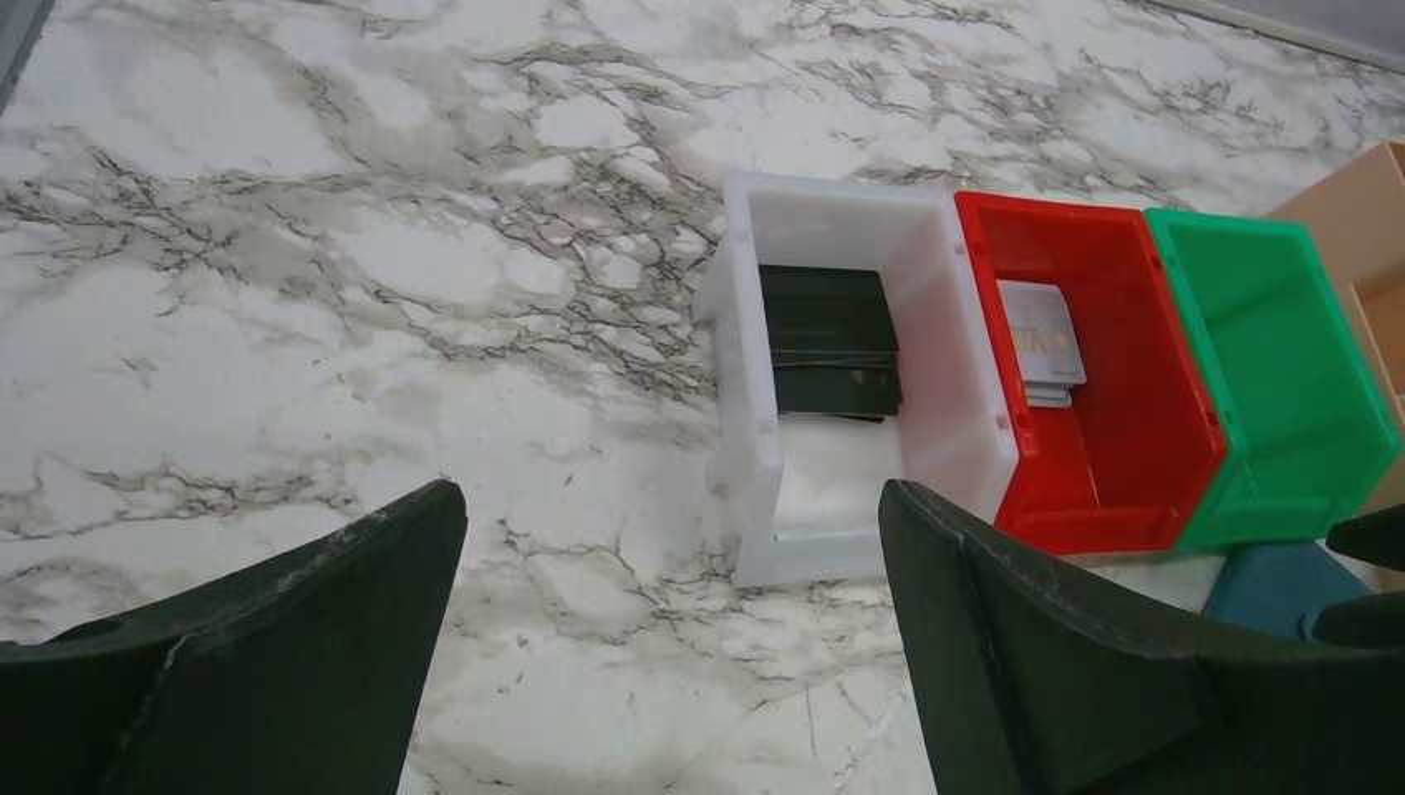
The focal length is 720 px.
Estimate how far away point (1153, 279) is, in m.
0.374
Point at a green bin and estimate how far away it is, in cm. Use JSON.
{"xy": [1299, 404], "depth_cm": 41.7}
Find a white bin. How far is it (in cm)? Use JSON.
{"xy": [822, 454], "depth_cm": 37.5}
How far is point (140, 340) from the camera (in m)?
0.312
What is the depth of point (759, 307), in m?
0.304
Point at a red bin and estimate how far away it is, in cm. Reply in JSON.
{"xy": [1119, 454], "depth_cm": 40.0}
